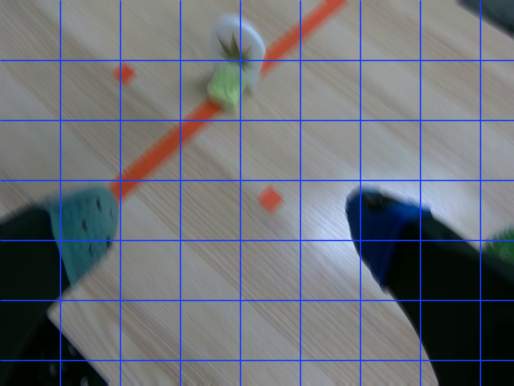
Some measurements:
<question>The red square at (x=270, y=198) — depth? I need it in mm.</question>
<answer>It's 316 millimeters away.</answer>
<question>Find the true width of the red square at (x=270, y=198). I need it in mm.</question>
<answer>My estimate is 20 millimeters.</answer>
